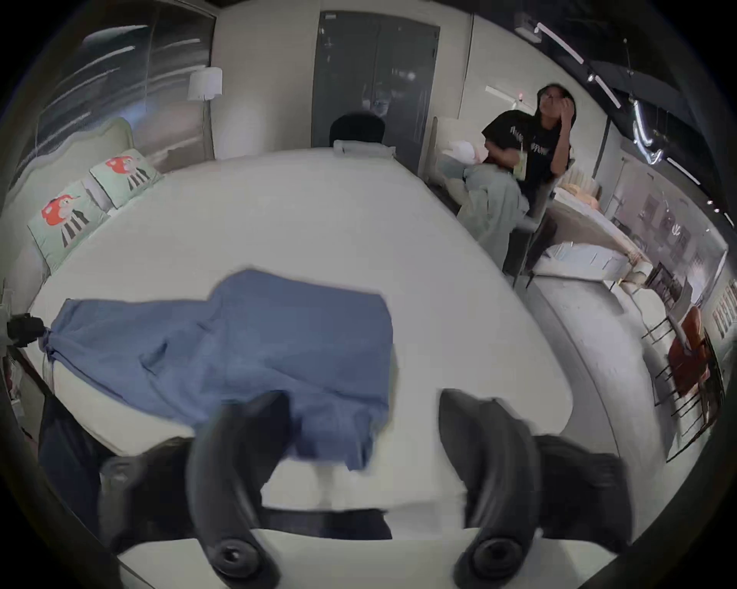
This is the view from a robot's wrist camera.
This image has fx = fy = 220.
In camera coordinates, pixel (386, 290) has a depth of 0.275 m.
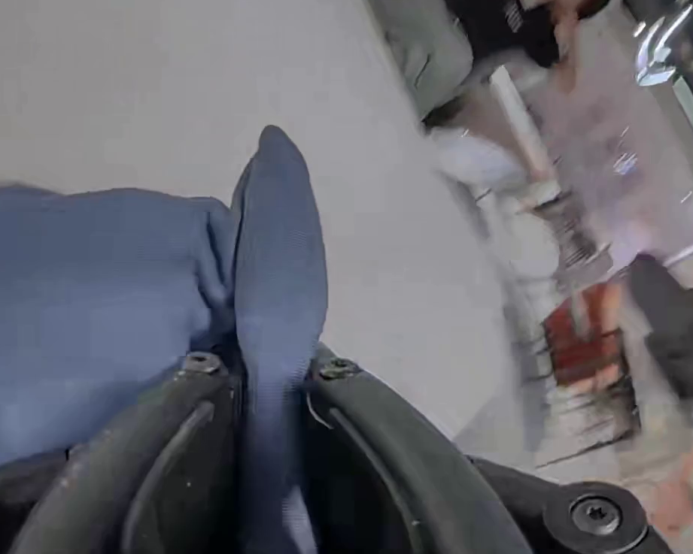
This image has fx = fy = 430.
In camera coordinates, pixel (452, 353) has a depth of 0.497 m.
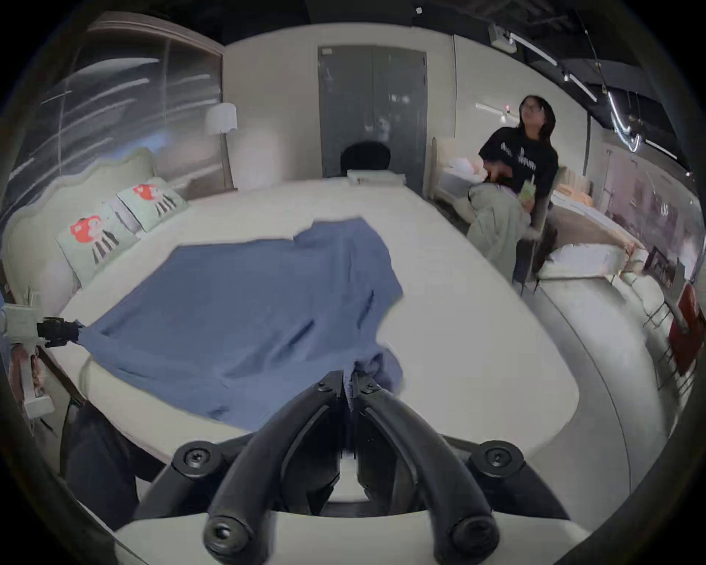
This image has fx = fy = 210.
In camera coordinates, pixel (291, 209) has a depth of 0.719 m.
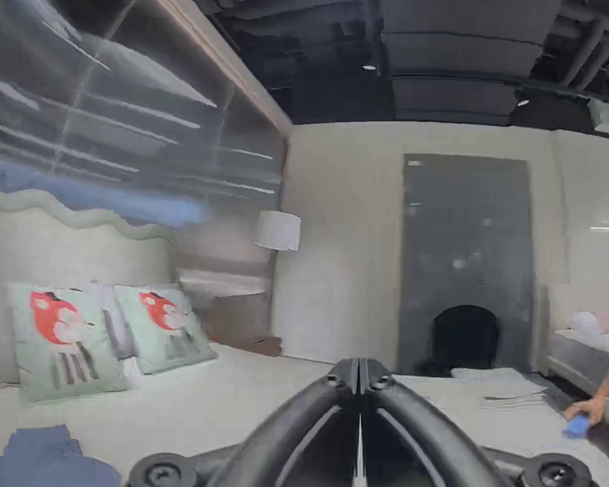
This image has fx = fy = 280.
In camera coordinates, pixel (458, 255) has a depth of 2.480 m.
